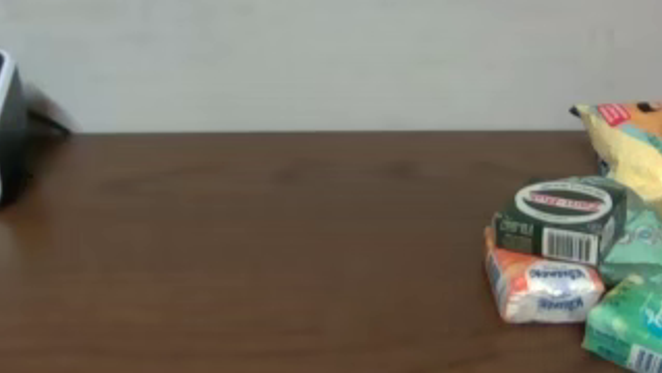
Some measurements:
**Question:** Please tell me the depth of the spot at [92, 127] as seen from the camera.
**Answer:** 61.4 cm

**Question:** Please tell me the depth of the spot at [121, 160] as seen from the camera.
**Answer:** 56.7 cm

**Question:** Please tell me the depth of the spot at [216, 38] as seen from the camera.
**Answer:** 58.5 cm

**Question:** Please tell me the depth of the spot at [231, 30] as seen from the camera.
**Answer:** 58.2 cm

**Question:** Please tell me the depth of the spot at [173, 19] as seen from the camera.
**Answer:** 57.6 cm

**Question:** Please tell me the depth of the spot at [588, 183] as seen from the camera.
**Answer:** 43.0 cm

